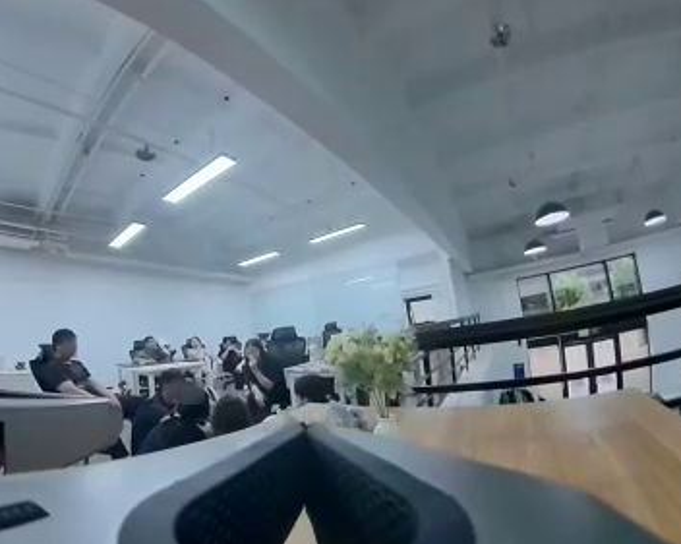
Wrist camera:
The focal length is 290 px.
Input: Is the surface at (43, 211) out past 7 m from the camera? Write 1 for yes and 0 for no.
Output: 0
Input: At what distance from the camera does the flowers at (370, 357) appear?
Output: 0.66 m
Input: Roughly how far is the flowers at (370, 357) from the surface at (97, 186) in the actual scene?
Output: 5.26 m
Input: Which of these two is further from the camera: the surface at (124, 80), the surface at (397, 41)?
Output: The surface at (397, 41)
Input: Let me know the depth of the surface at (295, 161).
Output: 4.32 m
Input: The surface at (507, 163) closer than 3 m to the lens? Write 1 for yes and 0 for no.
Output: 0
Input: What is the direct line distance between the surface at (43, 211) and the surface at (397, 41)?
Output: 5.79 m
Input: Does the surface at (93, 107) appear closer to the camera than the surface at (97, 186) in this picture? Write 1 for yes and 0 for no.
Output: 1
